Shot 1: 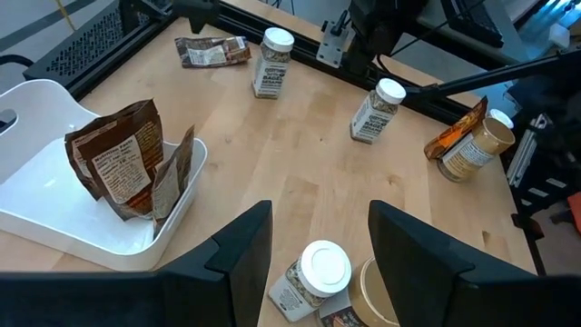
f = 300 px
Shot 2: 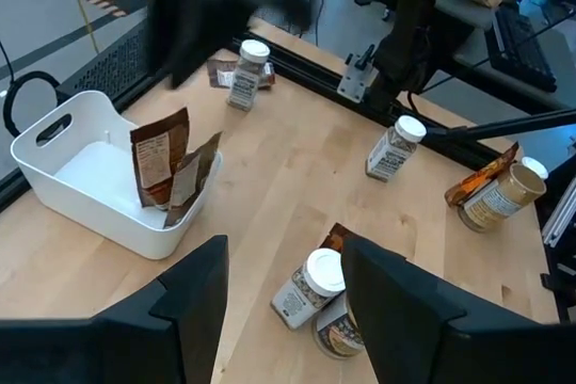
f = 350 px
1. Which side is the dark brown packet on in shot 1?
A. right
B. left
B. left
